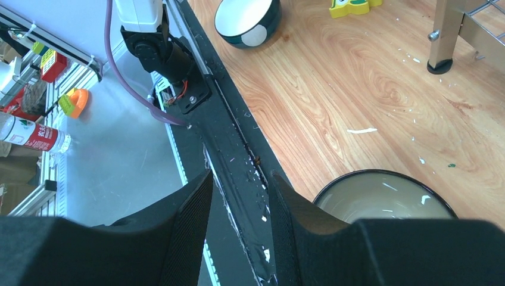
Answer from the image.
am i left of the rack seen at 455,23

Yes.

Along the gripper's pointing direction, would the bowl seen at 246,19 lie beyond a 0.5 m advance?

No.

Ignoring left-right and up-down, how far ahead of the fingers along the gripper's pointing direction is the rack seen at 455,23?

About 0.15 m.

